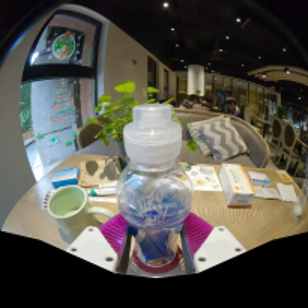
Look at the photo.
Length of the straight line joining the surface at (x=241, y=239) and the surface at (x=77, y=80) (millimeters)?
1800 mm
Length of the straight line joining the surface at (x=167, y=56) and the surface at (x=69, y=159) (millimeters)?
5185 mm
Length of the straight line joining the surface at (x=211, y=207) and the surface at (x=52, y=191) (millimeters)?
498 mm
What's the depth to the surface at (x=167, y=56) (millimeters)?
3967 mm
